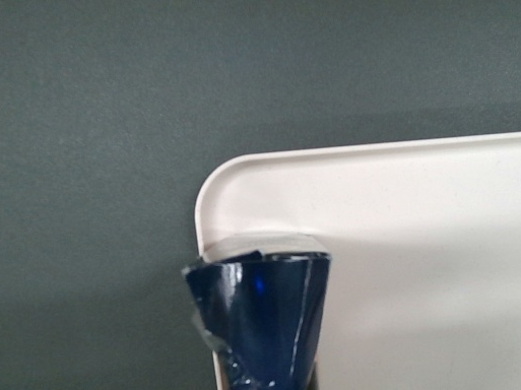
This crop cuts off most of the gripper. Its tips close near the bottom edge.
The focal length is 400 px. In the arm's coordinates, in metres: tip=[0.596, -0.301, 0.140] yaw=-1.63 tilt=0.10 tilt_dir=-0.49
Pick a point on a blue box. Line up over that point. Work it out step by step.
Blue box: pixel (265, 310)
Spot straight below the gripper: (272, 375)
Offset right in the image: about 0.000 m
Offset up in the image: about 0.038 m
Image right, in the arm's axes = (cos(yaw), sin(yaw)) = (cos(-1.63), sin(-1.63)) = (-0.059, -0.998)
Image up, in the arm's axes = (-sin(yaw), cos(yaw)) = (0.998, -0.059)
Move = offset right * image right + offset up * image up = 0.000 * (-0.059, -0.998) + 0.038 * (0.998, -0.059) = (0.038, -0.002) m
Goal = tip + move = (0.596, -0.301) + (0.038, -0.002) = (0.634, -0.303) m
Distance to move = sqrt(0.038^2 + (-0.002)^2) = 0.038 m
Lined up before moving (within 0.02 m)? 0.038 >= 0.02, so no
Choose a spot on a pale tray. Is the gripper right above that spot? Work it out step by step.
Pale tray: pixel (461, 264)
Spot straight below the gripper: (272, 375)
Offset right in the image: about 0.085 m
Offset up in the image: about 0.043 m
Image right, in the arm's axes = (cos(yaw), sin(yaw)) = (cos(-1.63), sin(-1.63)) = (-0.059, -0.998)
Image up, in the arm's axes = (-sin(yaw), cos(yaw)) = (0.998, -0.059)
Move = offset right * image right + offset up * image up = 0.085 * (-0.059, -0.998) + 0.043 * (0.998, -0.059) = (0.038, -0.087) m
Goal = tip + move = (0.596, -0.301) + (0.038, -0.087) = (0.634, -0.388) m
Distance to move = sqrt(0.038^2 + (-0.087)^2) = 0.095 m
Lined up (within 0.02 m)? 0.095 >= 0.02, so no
